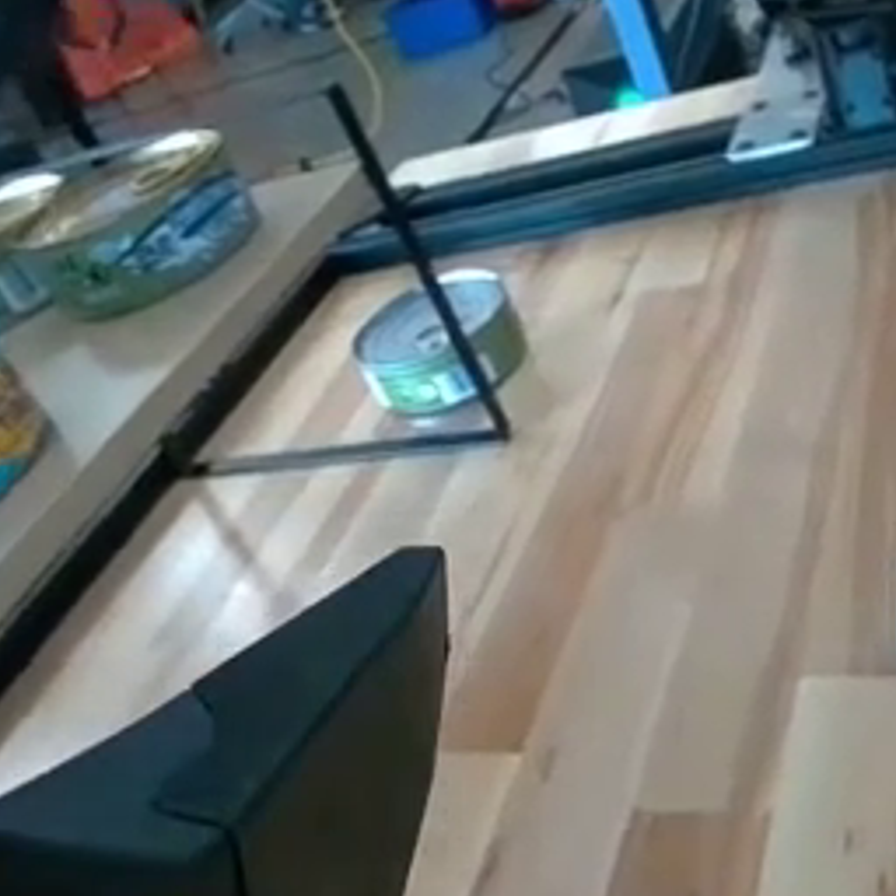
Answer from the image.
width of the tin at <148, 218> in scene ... 7.8 centimeters.
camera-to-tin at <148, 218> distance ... 39.1 centimeters.
